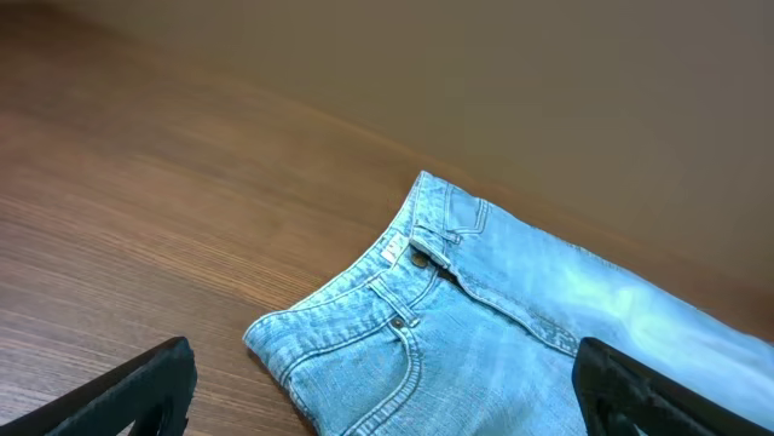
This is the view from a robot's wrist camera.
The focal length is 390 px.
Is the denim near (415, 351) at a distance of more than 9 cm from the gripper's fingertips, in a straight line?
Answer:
yes
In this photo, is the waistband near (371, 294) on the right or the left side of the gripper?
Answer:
left
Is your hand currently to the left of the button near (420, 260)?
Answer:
yes
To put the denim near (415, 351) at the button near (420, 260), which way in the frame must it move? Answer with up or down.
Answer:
up
